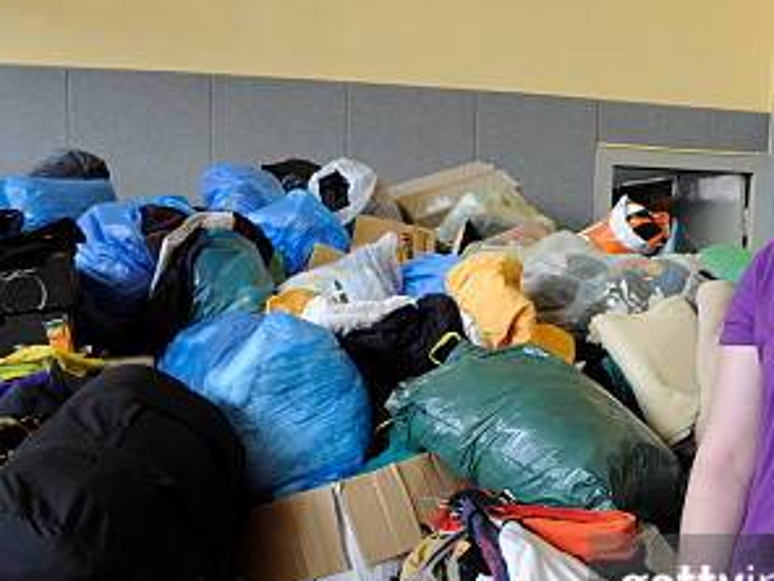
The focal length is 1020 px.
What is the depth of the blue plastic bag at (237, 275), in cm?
249.2
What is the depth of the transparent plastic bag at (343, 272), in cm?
258.0
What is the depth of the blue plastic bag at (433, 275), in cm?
278.7
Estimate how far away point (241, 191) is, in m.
3.427
